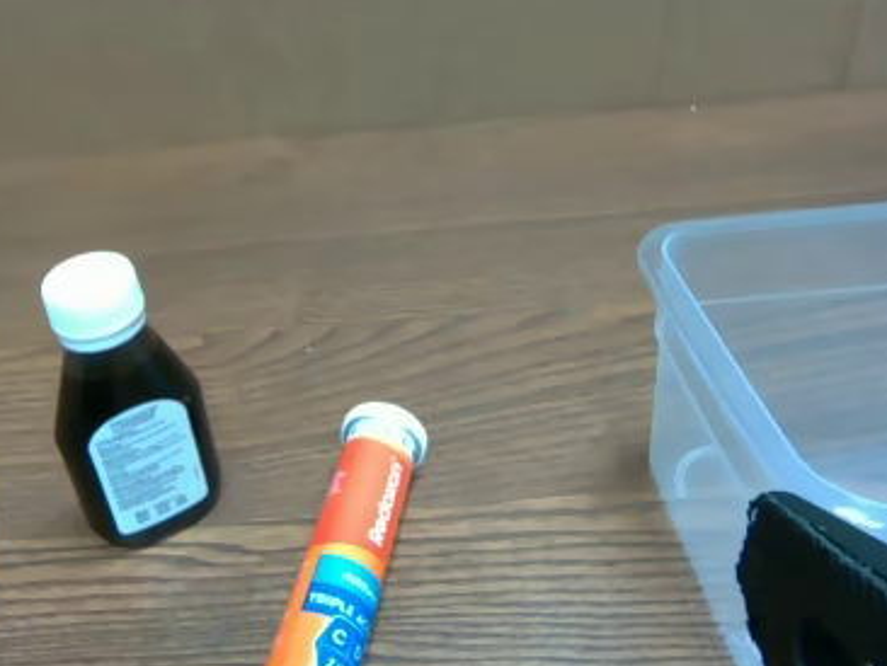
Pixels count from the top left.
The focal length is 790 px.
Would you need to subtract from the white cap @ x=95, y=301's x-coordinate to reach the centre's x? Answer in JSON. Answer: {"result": "no"}
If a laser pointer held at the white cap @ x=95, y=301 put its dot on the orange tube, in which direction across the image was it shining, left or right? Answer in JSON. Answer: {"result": "right"}
